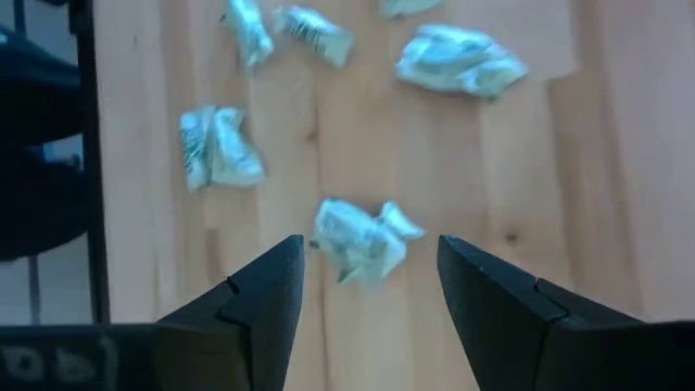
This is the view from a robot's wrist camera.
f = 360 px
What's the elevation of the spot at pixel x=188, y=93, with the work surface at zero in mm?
Its height is 0 mm.

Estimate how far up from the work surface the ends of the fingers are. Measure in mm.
The drop is 80 mm.

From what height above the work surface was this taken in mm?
The camera is at 186 mm.

